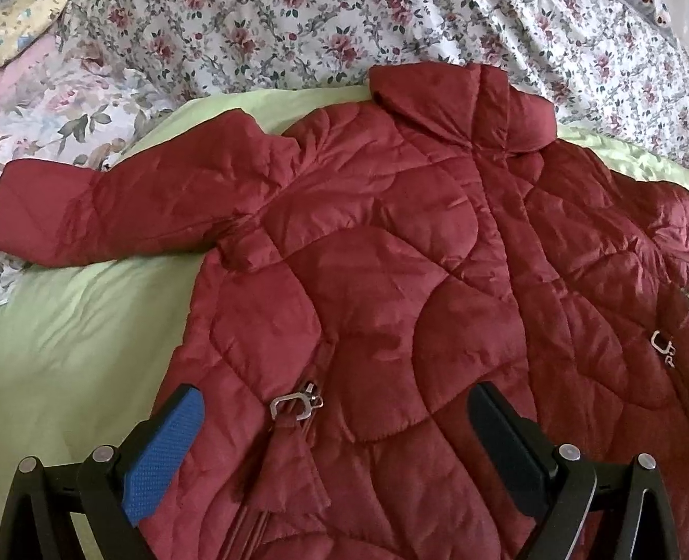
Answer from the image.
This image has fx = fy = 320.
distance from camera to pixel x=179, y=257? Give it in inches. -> Close to 16 in.
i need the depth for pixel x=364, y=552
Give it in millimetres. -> Looks like 157 mm.
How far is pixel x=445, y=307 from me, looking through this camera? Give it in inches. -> Roughly 11 in from the viewpoint.
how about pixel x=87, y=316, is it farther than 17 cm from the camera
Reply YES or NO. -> YES
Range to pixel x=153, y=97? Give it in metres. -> 0.49 m from the camera.
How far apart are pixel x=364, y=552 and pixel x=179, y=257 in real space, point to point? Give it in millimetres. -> 413 mm or so.
